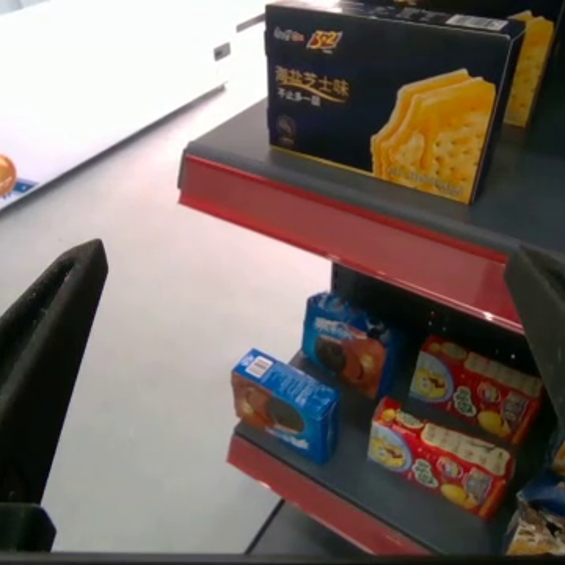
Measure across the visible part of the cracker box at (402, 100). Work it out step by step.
Physical size ≈ 15.5 cm
Edges: (266, 85), (502, 112)
Apparent size = √((502 − 266)² + (112 − 85)²) = 238 px
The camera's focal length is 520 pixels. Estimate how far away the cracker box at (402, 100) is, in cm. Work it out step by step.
Distance from the camera = focal length × physical size ÷ apparent size = 520 × 15.5 ÷ 238 = 33.9 cm
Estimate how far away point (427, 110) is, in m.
0.301
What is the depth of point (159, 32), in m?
2.184
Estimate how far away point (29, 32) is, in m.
1.718
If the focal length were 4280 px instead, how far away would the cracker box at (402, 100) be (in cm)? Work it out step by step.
Distance from the camera = focal length × physical size ÷ apparent size = 4280 × 15.5 ÷ 238 = 278.7 cm
